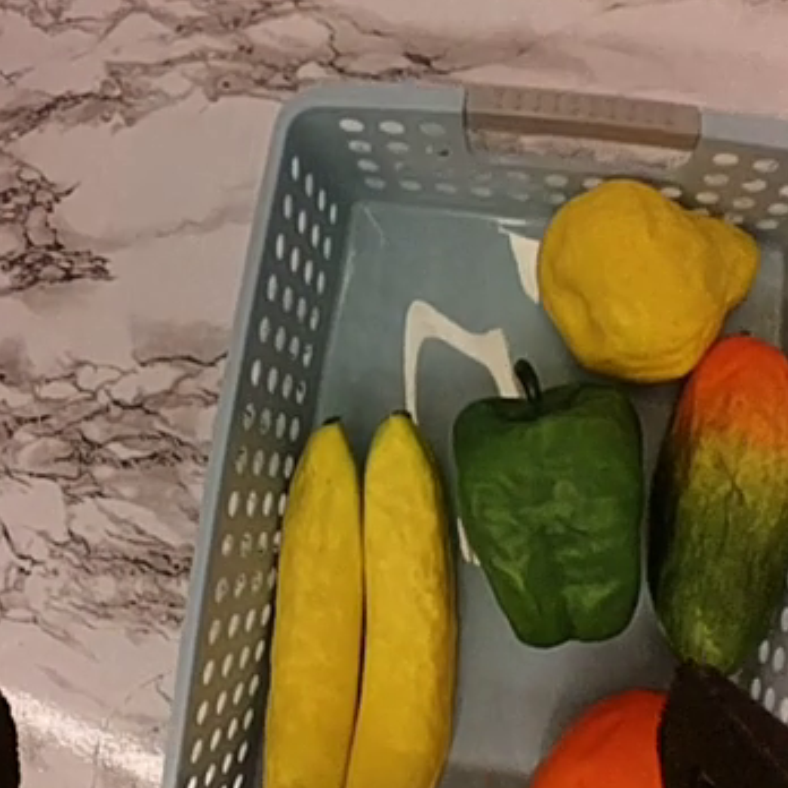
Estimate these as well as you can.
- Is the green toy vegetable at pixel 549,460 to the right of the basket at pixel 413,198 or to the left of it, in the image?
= right
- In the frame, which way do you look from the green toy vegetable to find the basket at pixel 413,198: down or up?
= up
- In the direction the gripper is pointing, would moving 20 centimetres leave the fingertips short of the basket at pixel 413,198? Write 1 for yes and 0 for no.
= 1
